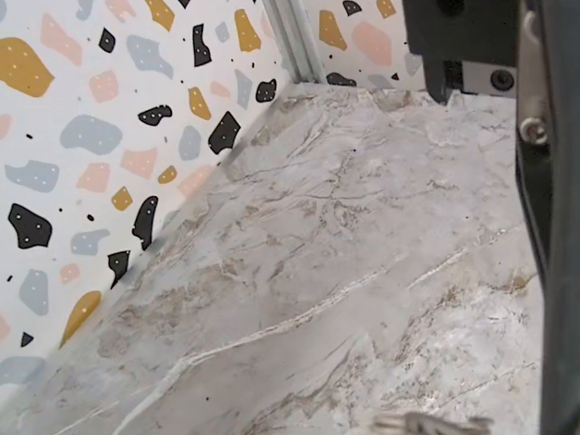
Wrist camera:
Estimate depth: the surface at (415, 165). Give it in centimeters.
~59.8 cm
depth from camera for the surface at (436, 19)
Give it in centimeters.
~11.5 cm
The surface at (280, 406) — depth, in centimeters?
~44.3 cm
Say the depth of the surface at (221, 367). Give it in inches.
~19.4 in
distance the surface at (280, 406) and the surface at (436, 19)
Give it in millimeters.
~376 mm
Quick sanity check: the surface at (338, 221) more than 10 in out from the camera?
yes
